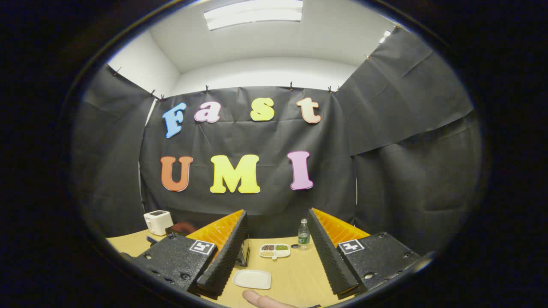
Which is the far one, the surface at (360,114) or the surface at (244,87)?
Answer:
the surface at (244,87)
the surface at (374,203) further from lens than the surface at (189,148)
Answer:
no
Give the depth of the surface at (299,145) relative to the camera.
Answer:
104.4 centimeters
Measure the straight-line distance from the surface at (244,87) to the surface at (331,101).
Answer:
87.7 centimeters
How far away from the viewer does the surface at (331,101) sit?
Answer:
115.8 centimeters
